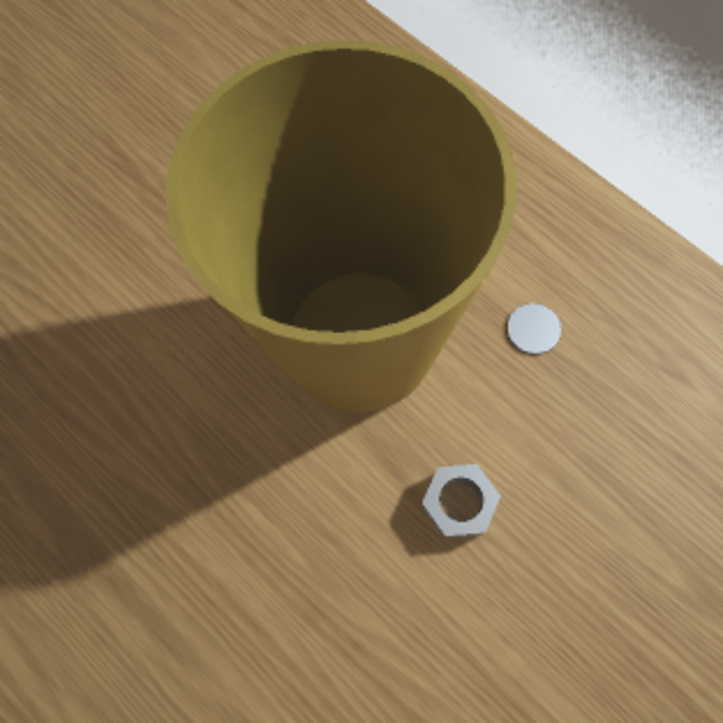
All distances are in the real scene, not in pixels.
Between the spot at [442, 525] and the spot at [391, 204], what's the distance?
11.9 centimetres
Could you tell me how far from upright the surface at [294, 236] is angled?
7 deg
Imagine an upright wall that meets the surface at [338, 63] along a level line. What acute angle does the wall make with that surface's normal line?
83 deg
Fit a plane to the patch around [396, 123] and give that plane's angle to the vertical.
7 deg
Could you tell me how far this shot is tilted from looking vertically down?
20 deg
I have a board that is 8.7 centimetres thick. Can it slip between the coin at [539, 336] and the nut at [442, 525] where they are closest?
no
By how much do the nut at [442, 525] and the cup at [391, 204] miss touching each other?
3.1 centimetres
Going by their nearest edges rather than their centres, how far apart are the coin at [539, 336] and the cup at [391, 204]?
3.0 centimetres
